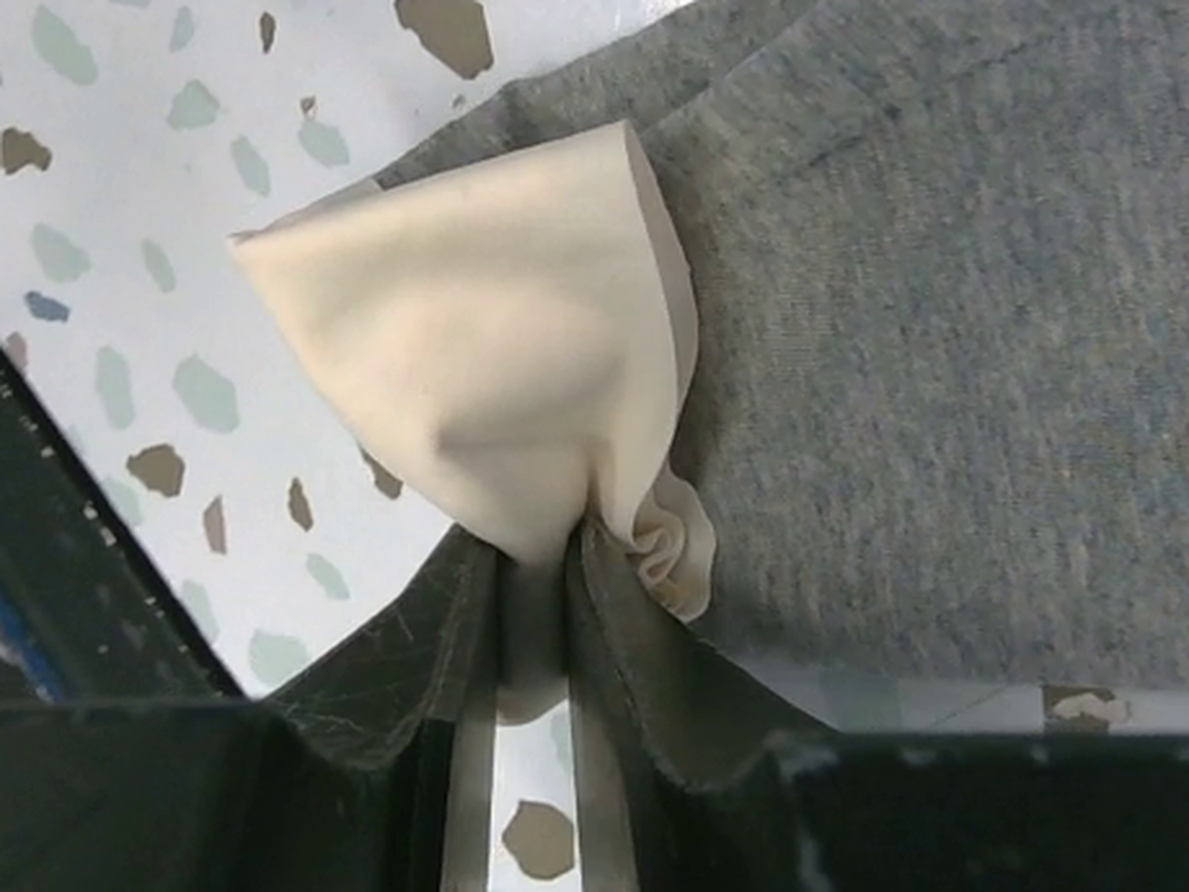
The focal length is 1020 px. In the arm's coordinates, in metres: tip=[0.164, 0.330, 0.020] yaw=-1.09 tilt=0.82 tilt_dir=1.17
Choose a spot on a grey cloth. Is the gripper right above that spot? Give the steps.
Grey cloth: at (1001, 153)
Where the gripper would land: (545, 529)
Error right in the picture ≈ 0.057 m
Error up in the picture ≈ 0.056 m
Picture right, in the arm's axes = (cos(yaw), sin(yaw)) = (cos(-1.09), sin(-1.09)) = (0.462, -0.887)
Picture up, in the arm's axes = (-sin(yaw), cos(yaw)) = (0.887, 0.462)
Move = error right × picture right + error up × picture up = 0.057 × (0.462, -0.887) + 0.056 × (0.887, 0.462) = (0.076, -0.025) m
Goal = tip + move = (0.164, 0.330) + (0.076, -0.025) = (0.240, 0.305) m
Distance to move = √(0.076² + (-0.025)²) = 0.080 m
Lined up (within 0.02 m)? 0.080 ≥ 0.02, so no
